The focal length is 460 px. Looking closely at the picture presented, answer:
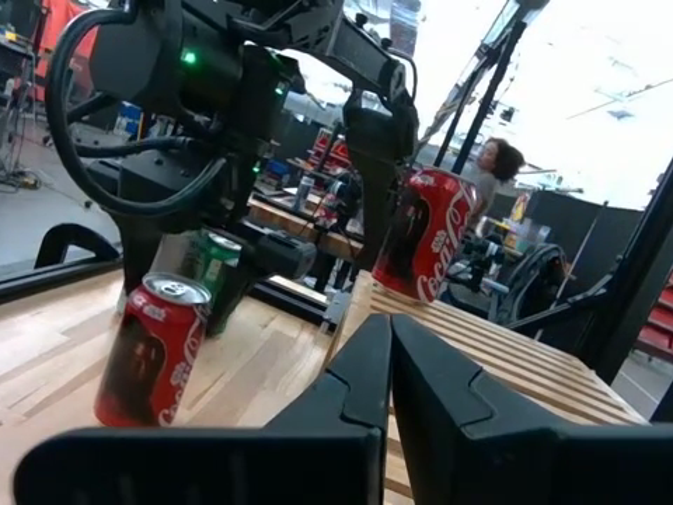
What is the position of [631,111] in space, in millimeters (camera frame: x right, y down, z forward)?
(3034, -1448, 4542)

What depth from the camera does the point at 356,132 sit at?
54.5 cm

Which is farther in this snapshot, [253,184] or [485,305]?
[485,305]

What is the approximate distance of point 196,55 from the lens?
0.944 ft

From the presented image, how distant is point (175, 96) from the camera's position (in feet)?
0.925

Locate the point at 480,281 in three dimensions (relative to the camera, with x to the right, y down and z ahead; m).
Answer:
(0.651, 0.130, 2.034)

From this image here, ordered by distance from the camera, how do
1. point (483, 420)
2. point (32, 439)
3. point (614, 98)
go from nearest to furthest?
point (483, 420), point (32, 439), point (614, 98)

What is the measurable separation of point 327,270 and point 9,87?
4.168m

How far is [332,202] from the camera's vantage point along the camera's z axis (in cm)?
215.4

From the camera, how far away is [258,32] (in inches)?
12.08

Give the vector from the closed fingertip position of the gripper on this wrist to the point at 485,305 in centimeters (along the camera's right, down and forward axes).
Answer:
(62.7, 20.5, 181.4)

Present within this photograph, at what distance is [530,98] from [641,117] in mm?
1101

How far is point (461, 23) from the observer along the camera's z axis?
14.812 feet

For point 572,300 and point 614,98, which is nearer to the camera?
point 572,300

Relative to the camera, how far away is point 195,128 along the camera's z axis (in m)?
0.321

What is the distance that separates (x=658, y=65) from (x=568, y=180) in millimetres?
1336

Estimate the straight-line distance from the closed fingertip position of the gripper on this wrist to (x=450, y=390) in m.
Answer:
0.042

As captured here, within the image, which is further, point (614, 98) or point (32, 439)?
point (614, 98)

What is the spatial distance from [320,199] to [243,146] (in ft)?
6.869

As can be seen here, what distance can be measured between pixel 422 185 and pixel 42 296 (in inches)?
17.69

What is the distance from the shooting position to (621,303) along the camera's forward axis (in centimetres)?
71.5

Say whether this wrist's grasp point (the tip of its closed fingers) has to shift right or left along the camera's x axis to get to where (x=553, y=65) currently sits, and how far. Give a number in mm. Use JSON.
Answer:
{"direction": "right", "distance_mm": 2219}

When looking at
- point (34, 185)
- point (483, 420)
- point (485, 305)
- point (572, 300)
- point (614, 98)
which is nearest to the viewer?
point (483, 420)

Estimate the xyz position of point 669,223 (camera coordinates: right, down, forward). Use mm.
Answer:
(512, -44, 676)

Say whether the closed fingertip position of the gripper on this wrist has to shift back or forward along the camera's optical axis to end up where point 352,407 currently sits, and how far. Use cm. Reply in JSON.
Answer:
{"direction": "back", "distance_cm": 4.7}

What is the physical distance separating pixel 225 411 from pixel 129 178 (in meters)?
0.252

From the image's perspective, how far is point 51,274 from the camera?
1.842 feet
